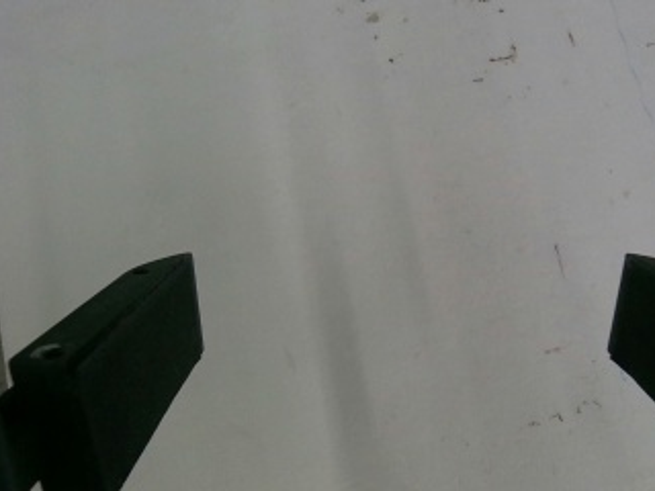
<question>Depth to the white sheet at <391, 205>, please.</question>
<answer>195 mm</answer>
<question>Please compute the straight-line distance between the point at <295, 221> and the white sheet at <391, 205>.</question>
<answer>43 mm</answer>
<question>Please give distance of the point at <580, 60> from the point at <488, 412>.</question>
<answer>168 mm</answer>
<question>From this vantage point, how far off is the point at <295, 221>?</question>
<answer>196 mm</answer>
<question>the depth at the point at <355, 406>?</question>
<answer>185 mm</answer>
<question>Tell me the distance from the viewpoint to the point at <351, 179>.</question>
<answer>197 mm</answer>
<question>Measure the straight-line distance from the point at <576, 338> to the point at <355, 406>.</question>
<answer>100 mm</answer>
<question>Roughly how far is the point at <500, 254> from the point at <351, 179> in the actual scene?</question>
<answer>74 mm</answer>
